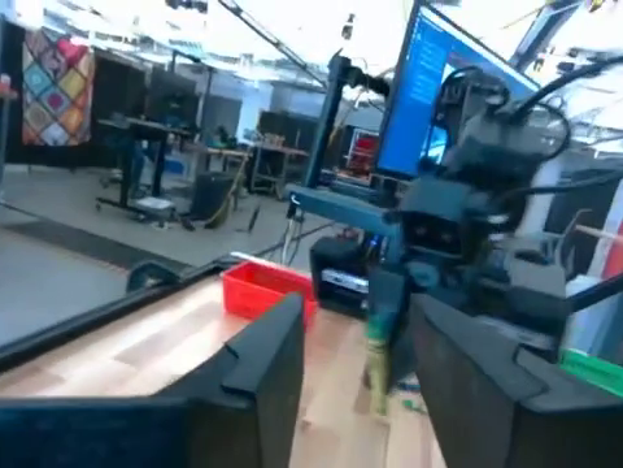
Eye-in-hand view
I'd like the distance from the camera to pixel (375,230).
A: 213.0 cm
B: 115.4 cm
B: 115.4 cm
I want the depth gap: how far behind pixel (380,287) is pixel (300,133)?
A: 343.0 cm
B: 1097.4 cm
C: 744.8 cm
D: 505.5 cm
D: 505.5 cm
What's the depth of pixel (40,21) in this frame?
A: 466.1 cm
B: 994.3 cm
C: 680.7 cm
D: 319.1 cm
A: 466.1 cm
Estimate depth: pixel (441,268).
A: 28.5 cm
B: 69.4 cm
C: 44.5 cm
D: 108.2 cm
A: 28.5 cm
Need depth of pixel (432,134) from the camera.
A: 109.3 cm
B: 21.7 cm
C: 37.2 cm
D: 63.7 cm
A: 109.3 cm
